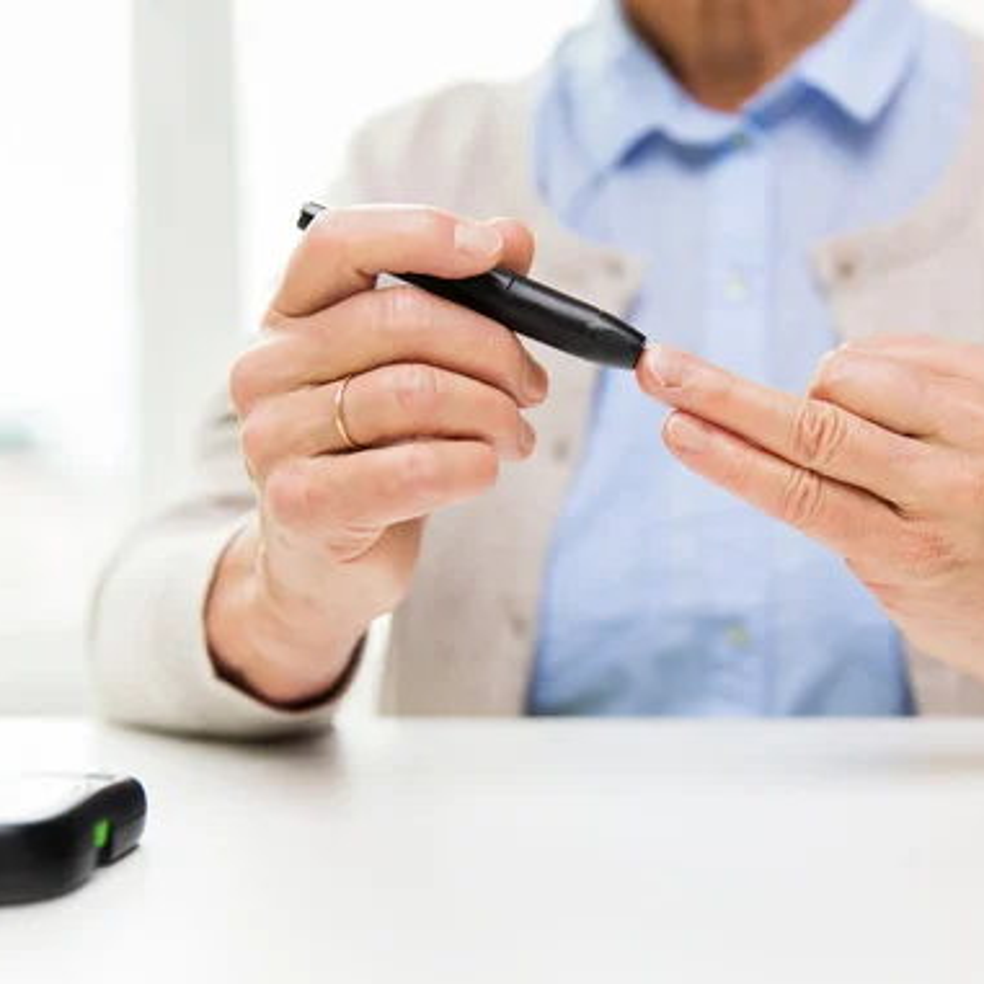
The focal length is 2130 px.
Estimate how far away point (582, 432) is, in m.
0.909
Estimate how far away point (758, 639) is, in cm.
87.8
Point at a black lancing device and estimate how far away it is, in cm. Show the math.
Location: (530, 311)
Edges: (300, 220), (641, 355)
Span in pixels = √((641 − 300)² + (355 − 220)²) = 367 px
Real span ≈ 10.5 cm
Depth = focal length × real span / span in pixels = 2130 × 10.5 / 367 = 60.9 cm
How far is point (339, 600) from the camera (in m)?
0.691
